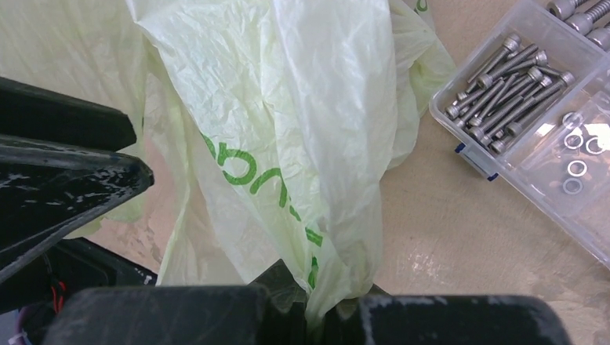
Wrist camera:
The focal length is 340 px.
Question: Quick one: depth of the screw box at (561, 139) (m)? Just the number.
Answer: 0.184

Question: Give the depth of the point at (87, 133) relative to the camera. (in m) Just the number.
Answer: 0.132

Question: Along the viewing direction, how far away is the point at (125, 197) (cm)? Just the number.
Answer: 11.6

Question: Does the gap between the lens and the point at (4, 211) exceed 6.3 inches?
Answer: no

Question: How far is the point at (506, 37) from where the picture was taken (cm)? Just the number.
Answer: 19.1

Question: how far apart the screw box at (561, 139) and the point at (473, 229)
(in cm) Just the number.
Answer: 7.1

